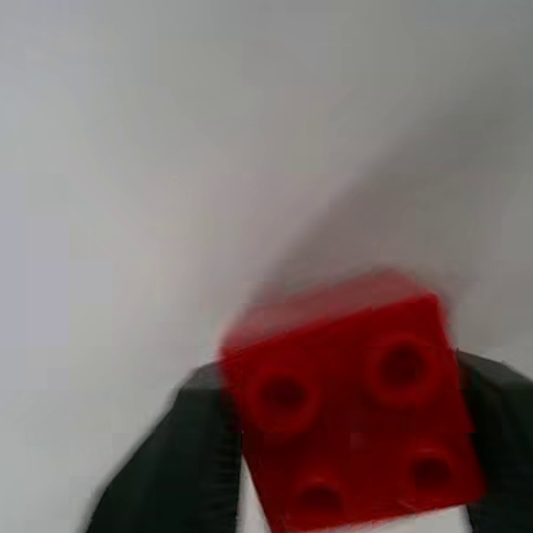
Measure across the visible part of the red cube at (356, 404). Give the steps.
True size ≈ 3.3 cm
Opposite edges: (243, 433), (458, 378)
Size in pixels = √((458 - 243)² + (433 - 378)²) = 222 px
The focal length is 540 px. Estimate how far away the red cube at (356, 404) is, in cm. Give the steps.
Distance from the camera = focal length · true size / size in pixels = 540 · 3.3 / 222 = 8.0 cm
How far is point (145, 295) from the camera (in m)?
0.105
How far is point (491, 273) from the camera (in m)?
0.103
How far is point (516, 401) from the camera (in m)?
0.072
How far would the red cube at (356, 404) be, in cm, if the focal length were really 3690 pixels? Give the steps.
Distance from the camera = focal length · true size / size in pixels = 3690 · 3.3 / 222 = 54.9 cm
